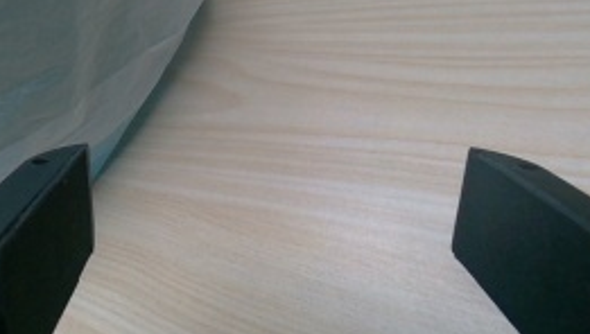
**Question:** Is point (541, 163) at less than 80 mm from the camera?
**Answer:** nope

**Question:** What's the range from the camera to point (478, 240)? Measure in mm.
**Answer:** 96 mm

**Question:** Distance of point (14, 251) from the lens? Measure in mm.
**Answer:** 62 mm

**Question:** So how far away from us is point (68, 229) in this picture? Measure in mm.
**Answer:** 78 mm

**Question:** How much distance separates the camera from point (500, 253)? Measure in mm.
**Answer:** 90 mm

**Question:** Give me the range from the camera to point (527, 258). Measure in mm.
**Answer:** 84 mm

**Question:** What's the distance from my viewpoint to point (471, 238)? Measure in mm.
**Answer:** 98 mm

